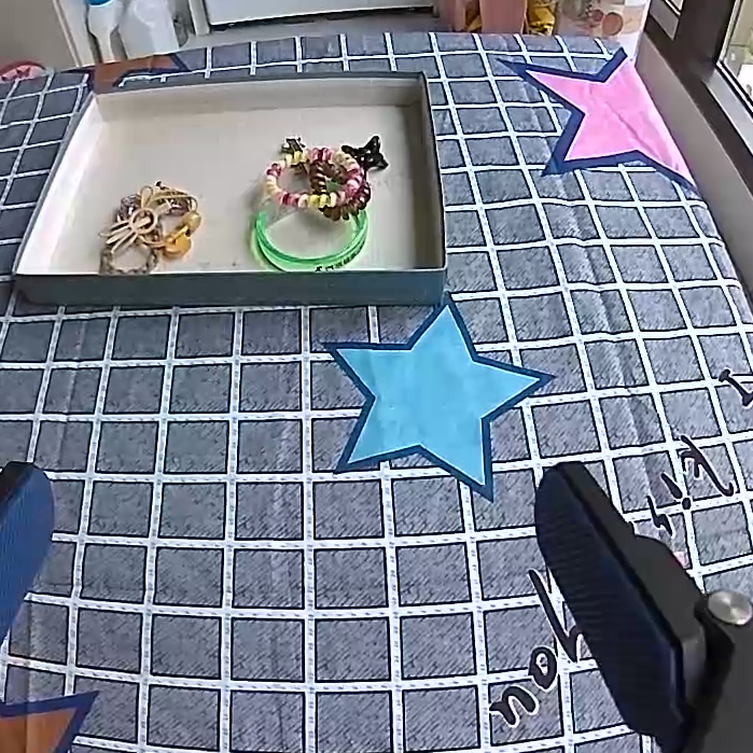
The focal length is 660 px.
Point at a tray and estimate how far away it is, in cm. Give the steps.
Location: (203, 138)
Endpoints: (45, 191), (441, 188)
Span in pixels = sqrt((441 - 45)**2 + (191 - 188)**2) = 396 px
Real span ~ 30.3 cm
Distance = focal length * real span / span in pixels = 660 * 30.3 / 396 = 50.5 cm
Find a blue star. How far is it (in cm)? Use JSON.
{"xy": [430, 395], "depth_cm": 38.0}
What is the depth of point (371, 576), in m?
0.321
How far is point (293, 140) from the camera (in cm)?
50.9
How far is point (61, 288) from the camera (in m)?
0.434
